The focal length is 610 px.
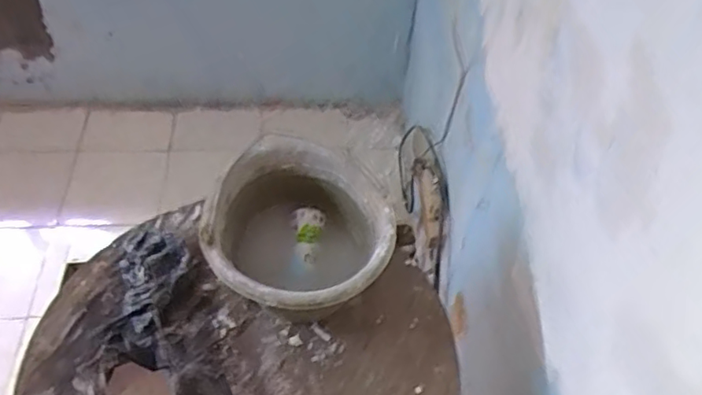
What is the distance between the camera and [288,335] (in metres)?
0.874

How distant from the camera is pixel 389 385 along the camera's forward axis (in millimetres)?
815

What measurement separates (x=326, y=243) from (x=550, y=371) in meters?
0.351

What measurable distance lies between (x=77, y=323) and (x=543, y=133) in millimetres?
718

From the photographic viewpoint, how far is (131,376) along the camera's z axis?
0.773 m

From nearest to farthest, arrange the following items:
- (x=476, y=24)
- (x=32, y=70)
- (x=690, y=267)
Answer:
(x=690, y=267) < (x=476, y=24) < (x=32, y=70)

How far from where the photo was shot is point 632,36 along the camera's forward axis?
1.994ft

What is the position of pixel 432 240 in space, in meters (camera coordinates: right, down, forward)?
(0.195, 0.103, 1.468)

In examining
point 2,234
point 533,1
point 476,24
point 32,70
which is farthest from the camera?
point 32,70

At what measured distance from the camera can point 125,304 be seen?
88.5cm

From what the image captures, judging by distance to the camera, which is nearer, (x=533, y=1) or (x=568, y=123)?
(x=568, y=123)

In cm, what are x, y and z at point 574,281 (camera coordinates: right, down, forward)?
(27.4, 10.3, 75.2)

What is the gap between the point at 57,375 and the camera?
83.3 cm

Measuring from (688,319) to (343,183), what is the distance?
490mm

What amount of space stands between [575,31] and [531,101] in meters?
0.154

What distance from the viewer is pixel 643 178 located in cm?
58.3

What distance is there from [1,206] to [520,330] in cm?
197.4

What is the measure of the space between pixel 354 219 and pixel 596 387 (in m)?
0.377

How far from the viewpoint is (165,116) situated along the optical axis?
216.5 cm

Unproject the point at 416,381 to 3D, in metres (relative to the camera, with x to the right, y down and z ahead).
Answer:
(0.087, 0.245, 0.814)

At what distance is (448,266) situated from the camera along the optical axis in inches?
56.37

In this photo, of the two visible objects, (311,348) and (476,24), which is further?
(476,24)

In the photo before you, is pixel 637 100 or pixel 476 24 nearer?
pixel 637 100
